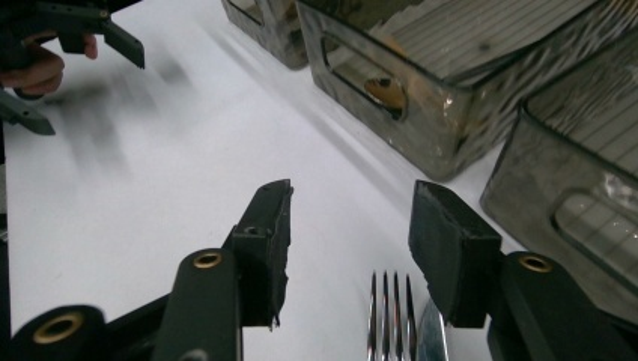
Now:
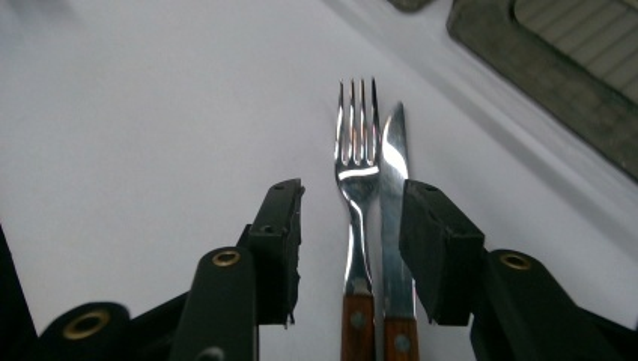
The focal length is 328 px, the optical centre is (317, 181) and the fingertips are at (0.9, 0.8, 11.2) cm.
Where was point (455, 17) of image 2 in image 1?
[488, 194]
